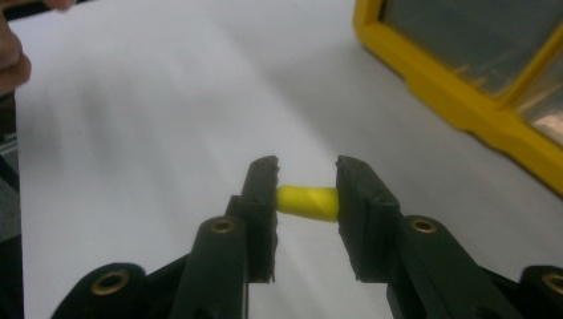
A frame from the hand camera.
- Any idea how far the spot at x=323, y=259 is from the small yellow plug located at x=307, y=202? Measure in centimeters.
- About 9.0 cm, straight-line.
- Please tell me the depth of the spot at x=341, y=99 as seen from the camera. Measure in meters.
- Its depth is about 0.228 m.
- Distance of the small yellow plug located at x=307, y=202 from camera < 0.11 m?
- Yes.
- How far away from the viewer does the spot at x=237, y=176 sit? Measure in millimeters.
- Somewhere near 194 mm.
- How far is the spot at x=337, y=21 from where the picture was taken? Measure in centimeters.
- Around 28.6 cm.
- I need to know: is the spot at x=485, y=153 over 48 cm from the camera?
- No.
